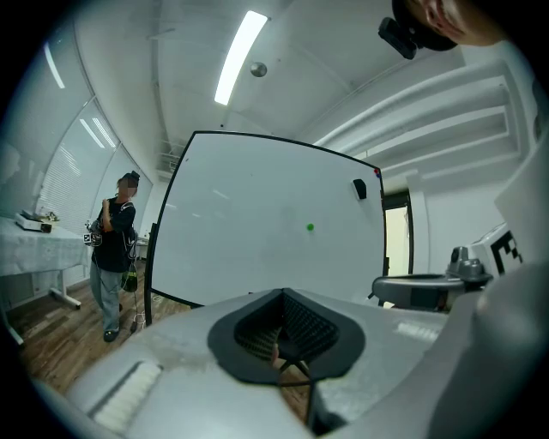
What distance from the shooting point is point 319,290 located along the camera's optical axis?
52.7 cm

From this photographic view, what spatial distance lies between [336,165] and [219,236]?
0.713 metres

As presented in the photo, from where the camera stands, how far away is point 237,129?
2.145 metres

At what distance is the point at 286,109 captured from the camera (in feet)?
5.261

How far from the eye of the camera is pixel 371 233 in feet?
2.001

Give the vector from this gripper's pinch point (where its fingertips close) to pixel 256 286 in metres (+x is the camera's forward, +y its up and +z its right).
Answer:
(0.394, -0.223, -0.089)

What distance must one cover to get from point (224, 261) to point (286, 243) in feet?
0.915

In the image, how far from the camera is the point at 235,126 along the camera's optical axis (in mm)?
2086

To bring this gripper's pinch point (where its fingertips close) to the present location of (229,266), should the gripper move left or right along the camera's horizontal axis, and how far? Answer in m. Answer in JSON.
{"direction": "left", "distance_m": 0.204}

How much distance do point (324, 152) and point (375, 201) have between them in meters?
0.416

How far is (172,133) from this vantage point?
228.6cm

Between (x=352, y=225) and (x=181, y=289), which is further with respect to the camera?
(x=352, y=225)

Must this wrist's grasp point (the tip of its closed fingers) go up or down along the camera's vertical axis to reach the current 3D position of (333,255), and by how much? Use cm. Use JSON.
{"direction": "down", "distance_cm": 10.7}

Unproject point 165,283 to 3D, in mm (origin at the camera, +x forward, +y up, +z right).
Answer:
(455, -289, -508)

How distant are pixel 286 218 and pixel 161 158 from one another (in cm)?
477.1

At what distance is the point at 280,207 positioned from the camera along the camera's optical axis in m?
0.581

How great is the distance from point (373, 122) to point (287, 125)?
1616mm

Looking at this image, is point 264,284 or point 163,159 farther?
point 163,159

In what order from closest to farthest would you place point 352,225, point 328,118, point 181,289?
1. point 181,289
2. point 352,225
3. point 328,118

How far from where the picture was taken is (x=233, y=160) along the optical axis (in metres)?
0.602

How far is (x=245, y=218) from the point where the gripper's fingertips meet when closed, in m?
0.470

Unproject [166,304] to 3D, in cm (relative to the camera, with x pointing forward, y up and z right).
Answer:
(144.3, -131.3, -170.7)

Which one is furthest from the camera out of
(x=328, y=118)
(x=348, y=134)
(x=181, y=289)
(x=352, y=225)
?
(x=328, y=118)

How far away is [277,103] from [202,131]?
5.249 feet

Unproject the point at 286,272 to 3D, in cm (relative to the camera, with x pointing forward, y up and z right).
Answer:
(52.9, -21.9, 4.5)

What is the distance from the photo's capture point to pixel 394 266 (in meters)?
1.032

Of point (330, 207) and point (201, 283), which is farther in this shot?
point (330, 207)
